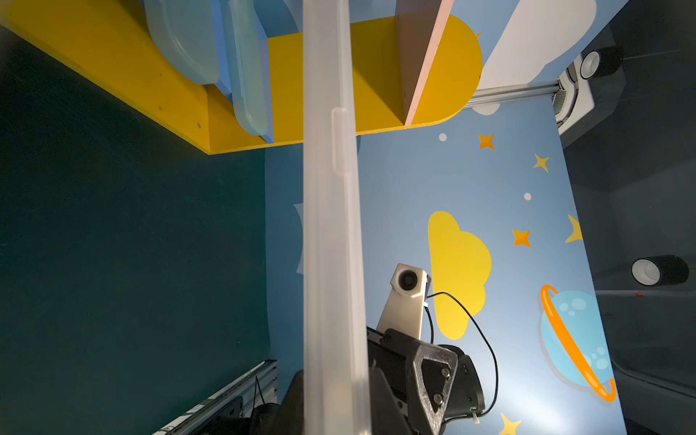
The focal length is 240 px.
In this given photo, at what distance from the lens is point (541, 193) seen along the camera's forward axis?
747 mm

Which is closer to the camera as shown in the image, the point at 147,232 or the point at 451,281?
the point at 147,232

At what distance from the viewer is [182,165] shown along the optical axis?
1.378ft

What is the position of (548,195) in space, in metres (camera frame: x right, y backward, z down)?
(0.628, -0.744, -0.117)

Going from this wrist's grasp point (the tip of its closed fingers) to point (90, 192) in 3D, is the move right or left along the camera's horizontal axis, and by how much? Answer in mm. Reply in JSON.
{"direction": "left", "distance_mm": 287}

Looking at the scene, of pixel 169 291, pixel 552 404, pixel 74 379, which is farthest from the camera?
pixel 552 404

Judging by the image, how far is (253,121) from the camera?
0.34 m

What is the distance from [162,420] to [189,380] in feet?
0.20

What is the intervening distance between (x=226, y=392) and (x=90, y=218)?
38.9 cm

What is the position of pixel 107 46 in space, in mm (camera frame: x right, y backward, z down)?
(-287, -297, -218)

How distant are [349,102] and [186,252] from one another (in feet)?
1.42

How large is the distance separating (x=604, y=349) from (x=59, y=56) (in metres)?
1.20

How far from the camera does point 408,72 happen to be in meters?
0.39

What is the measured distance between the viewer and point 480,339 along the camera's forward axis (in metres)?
0.71

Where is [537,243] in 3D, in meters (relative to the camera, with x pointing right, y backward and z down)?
(0.582, -0.728, 0.017)

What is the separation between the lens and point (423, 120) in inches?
17.73

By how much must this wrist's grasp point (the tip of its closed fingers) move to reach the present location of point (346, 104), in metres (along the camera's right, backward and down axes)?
(0.001, 0.009, -0.094)

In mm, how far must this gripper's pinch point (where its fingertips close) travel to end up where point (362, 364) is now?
30

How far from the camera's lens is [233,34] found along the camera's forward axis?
0.31 meters

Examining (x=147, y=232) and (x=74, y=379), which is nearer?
(x=74, y=379)

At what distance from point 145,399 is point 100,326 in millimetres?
122

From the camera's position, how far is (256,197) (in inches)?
27.62

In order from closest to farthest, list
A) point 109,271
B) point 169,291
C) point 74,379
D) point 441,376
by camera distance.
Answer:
point 441,376, point 74,379, point 109,271, point 169,291

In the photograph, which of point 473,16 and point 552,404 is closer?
point 473,16

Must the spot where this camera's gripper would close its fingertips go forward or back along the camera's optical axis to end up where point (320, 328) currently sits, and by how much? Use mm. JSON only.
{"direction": "back", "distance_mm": 22}

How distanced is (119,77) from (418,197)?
27.95 inches

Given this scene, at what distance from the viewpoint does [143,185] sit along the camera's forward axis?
34.3 cm
